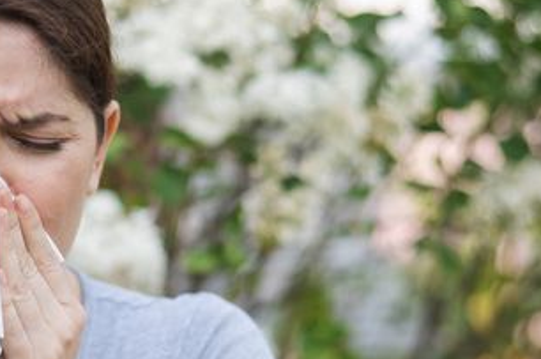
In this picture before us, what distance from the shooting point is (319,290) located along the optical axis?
12.8ft

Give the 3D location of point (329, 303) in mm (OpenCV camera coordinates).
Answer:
(165, 348, 4091)

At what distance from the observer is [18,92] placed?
1741mm

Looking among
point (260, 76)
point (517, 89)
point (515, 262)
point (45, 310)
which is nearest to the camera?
point (45, 310)

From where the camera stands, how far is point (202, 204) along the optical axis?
3.40 meters

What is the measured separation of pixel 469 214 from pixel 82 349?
1.81 meters

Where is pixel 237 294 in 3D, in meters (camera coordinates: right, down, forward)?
(-0.07, 0.26, 3.25)

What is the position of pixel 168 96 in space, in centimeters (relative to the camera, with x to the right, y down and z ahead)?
(-20, -17, 292)

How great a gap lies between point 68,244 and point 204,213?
1.62 metres

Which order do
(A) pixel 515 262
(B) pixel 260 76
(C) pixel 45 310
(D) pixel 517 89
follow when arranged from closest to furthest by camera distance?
(C) pixel 45 310 → (B) pixel 260 76 → (D) pixel 517 89 → (A) pixel 515 262

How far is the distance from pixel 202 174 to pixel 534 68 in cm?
86

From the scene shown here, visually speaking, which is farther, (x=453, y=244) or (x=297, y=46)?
(x=453, y=244)

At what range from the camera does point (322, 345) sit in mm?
2915

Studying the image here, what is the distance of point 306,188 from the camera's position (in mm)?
3028

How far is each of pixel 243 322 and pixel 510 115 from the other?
77.9 inches

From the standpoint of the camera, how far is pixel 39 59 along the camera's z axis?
1.76 metres

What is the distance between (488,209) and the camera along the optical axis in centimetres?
350

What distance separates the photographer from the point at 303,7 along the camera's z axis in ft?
10.2

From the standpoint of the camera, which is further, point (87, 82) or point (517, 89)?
point (517, 89)

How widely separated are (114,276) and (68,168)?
0.83 metres

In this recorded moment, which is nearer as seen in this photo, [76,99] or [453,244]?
[76,99]

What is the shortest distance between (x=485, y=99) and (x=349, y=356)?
67cm

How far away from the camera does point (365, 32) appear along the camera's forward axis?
3008mm
